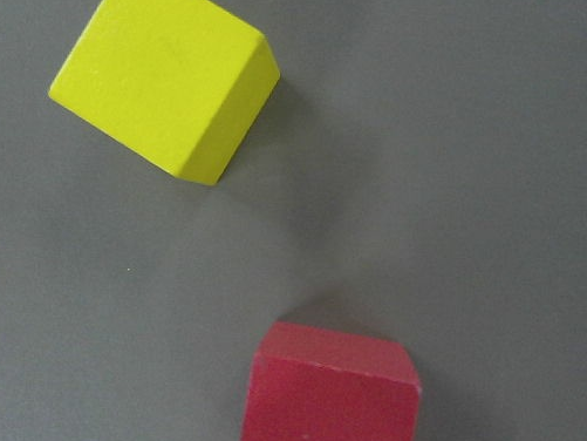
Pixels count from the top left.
After a 90-degree clockwise rotation of the image, is the red block located at (332,395) positioned below or above the yellow block located at (165,70)? Below.
Which is nearer to bumping into the top border of the picture: the yellow block located at (165,70) or the red block located at (332,395)? The yellow block.
Which direction, left or right, should a viewer glance to move from the yellow block located at (165,70) over to the red block located at (332,395) in this picture? Right.
